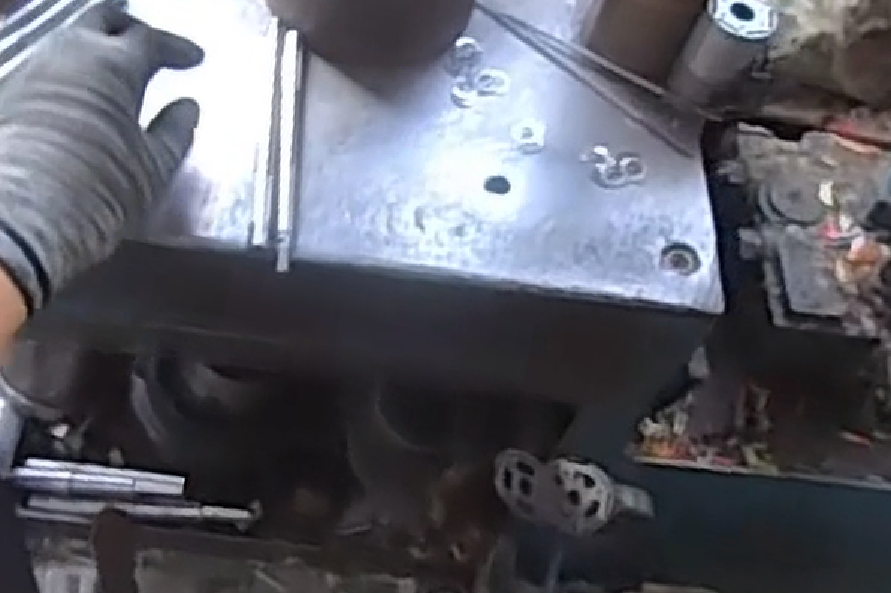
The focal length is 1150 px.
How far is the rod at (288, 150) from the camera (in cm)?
62.8
